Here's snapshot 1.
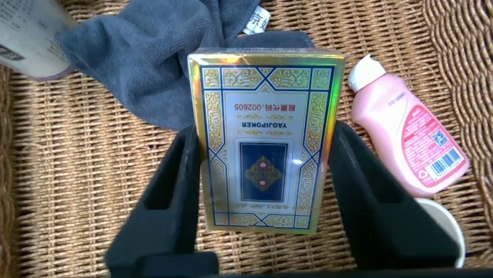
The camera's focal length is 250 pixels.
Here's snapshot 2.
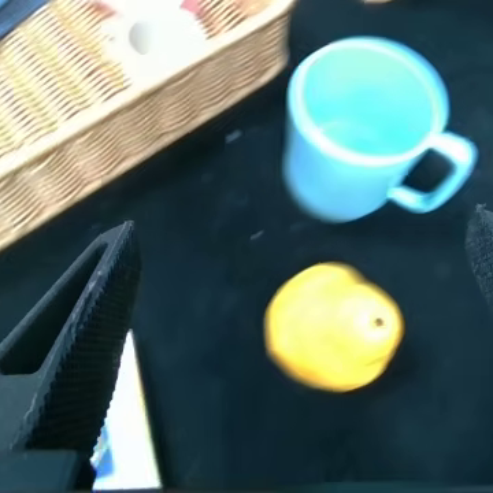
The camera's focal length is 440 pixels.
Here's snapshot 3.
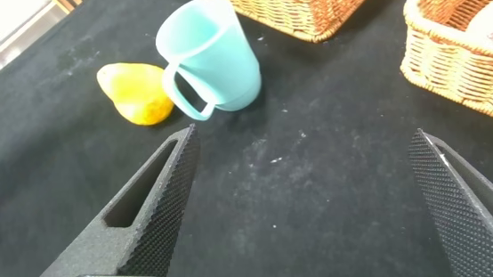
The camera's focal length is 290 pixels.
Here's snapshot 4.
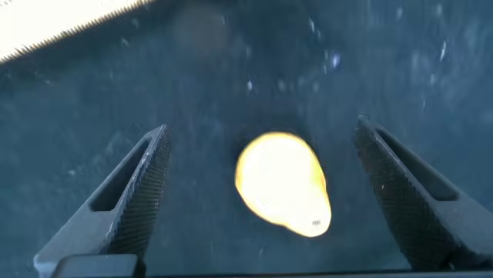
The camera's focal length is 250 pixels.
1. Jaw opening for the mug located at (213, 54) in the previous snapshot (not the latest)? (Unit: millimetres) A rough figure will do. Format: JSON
{"value_mm": 88}
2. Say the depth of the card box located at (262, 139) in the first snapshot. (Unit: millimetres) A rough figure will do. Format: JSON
{"value_mm": 115}
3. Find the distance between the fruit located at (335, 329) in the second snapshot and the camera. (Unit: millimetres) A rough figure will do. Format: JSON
{"value_mm": 218}
